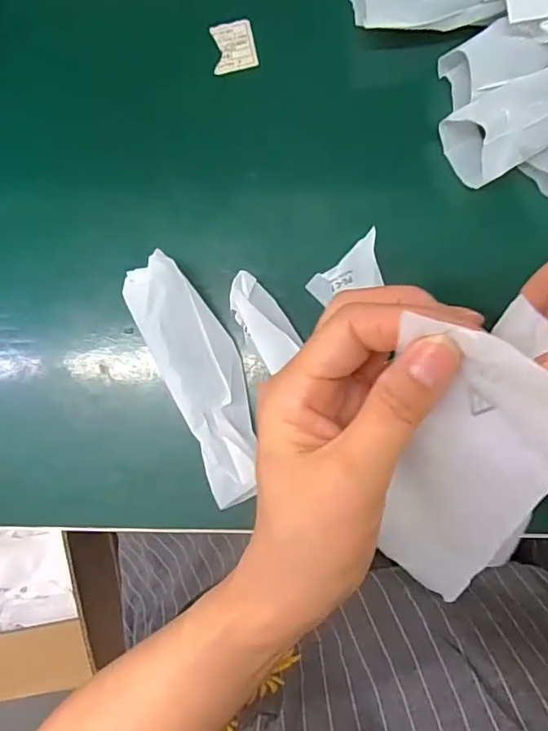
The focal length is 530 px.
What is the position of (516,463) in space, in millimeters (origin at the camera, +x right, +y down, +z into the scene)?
(84, 34, 182)

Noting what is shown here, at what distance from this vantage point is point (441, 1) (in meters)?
0.29

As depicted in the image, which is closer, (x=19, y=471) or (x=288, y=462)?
(x=288, y=462)

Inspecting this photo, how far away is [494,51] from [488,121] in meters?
0.05

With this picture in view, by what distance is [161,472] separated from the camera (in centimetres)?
33.1

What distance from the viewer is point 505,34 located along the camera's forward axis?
0.29m

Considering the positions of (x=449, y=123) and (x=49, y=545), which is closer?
(x=449, y=123)

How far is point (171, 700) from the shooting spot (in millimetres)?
216

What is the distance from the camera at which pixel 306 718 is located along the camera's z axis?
0.763 ft

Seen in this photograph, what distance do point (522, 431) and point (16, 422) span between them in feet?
0.97

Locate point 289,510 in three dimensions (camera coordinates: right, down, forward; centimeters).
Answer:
(0.5, 4.9, 17.9)

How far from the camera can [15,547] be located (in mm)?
806

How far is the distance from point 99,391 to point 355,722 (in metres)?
0.23

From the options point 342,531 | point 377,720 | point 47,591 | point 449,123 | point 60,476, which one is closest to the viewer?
point 342,531

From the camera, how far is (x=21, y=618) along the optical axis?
780 millimetres

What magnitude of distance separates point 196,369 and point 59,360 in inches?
3.89

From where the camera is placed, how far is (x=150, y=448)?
0.33 m

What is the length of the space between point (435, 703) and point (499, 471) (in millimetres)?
110

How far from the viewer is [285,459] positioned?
18.1 cm

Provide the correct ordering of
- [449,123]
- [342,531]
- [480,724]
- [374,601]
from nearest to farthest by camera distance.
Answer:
[342,531], [480,724], [374,601], [449,123]

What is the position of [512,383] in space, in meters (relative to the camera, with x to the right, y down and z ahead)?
(0.074, 0.006, 0.163)

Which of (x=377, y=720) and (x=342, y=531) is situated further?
(x=377, y=720)

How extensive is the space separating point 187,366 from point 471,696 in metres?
0.20
